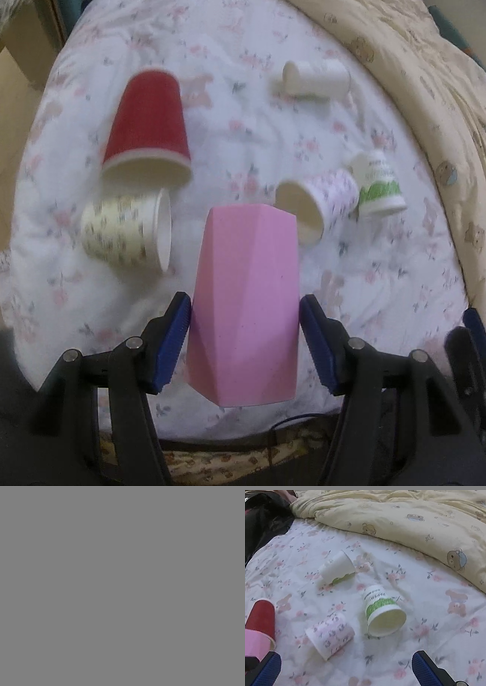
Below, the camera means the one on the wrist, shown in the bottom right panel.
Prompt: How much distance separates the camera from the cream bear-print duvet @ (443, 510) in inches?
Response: approximately 17.7 inches

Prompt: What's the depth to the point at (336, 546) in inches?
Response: approximately 20.9 inches

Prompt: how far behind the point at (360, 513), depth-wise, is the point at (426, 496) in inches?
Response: approximately 3.4 inches

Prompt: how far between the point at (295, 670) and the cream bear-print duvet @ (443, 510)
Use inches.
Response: approximately 24.4 inches

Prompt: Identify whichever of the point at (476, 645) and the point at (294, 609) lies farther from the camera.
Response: the point at (294, 609)

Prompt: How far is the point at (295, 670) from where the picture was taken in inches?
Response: approximately 10.2 inches

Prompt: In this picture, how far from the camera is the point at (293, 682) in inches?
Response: approximately 9.6 inches

